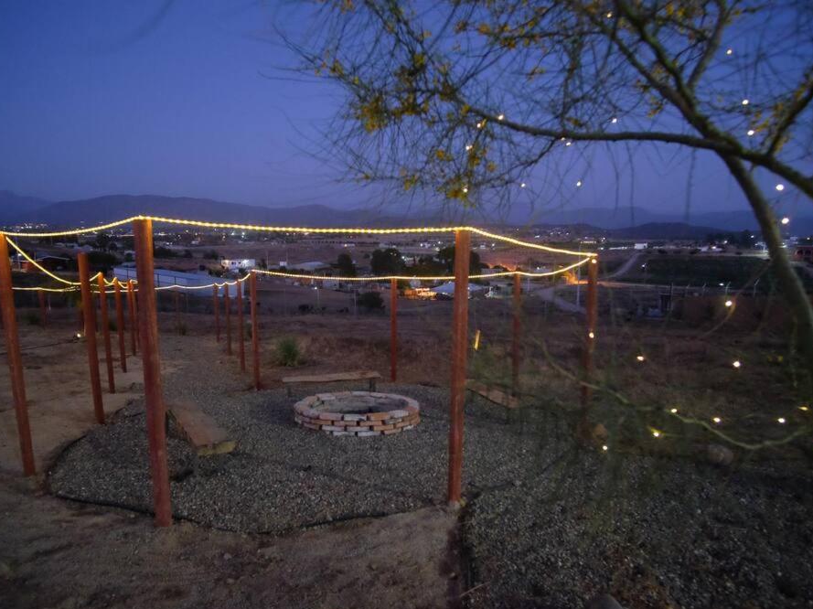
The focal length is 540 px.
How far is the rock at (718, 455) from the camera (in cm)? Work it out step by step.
Opposite edges: (706, 455), (734, 455)
Real size ≈ 24.0 cm
Size in the image = 734 - 706 = 28 px
Depth = focal length × real size / size in the image = 540 × 24.0 / 28 = 462.9 cm
